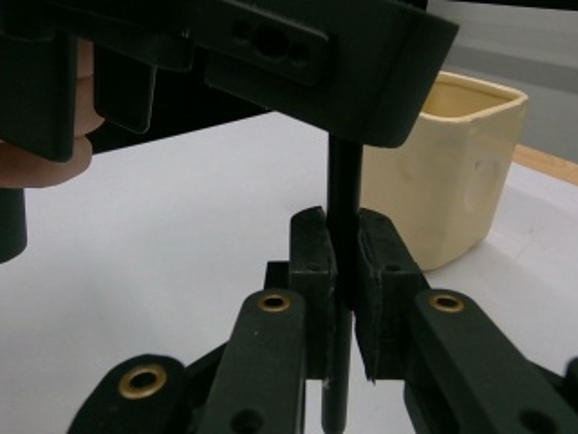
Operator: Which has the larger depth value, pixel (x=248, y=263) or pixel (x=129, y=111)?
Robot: Pixel (x=248, y=263)
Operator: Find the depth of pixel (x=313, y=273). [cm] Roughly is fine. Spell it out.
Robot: Seven centimetres
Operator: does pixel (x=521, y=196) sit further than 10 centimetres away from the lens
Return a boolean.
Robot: True
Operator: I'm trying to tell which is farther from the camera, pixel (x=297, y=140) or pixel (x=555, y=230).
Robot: Pixel (x=297, y=140)
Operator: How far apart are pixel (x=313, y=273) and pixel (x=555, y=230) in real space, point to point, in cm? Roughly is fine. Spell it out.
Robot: Thirty centimetres
